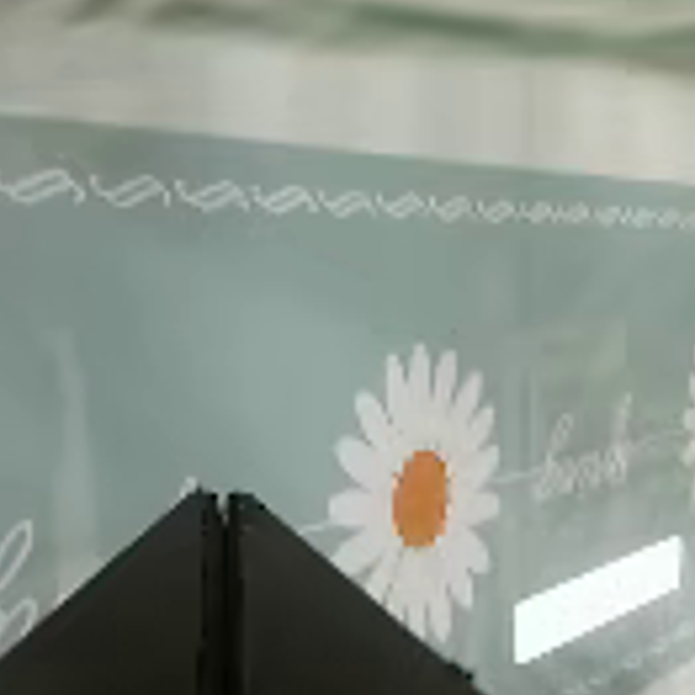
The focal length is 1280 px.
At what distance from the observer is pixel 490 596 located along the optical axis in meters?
0.532

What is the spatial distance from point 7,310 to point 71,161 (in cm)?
4.6

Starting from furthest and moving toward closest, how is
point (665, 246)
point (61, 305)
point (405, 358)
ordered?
1. point (665, 246)
2. point (405, 358)
3. point (61, 305)

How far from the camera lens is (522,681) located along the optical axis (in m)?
0.556

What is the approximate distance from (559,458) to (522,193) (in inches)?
4.76

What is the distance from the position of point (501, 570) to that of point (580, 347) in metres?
0.112

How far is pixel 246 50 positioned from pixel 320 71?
0.124 ft

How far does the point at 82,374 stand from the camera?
0.348 meters

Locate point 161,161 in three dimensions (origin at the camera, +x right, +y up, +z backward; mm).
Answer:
(-54, 54, -369)

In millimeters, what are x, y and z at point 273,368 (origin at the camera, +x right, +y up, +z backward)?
(-24, -7, -413)

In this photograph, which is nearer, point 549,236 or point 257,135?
point 257,135

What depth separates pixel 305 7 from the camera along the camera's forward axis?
0.418 metres

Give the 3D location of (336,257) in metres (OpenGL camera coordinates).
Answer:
(-0.004, 0.031, -0.439)

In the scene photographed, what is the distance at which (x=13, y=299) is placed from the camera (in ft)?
1.075

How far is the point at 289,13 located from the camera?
0.411 m

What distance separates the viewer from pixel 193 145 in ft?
1.245

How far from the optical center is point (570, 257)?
22.52 inches

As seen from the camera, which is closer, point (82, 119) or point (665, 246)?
point (82, 119)

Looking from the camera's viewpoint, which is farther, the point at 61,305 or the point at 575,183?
the point at 575,183

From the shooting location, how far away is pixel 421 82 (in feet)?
1.553

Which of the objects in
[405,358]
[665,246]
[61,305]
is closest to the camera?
[61,305]

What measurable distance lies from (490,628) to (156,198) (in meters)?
0.256

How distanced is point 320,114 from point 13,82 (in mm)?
129
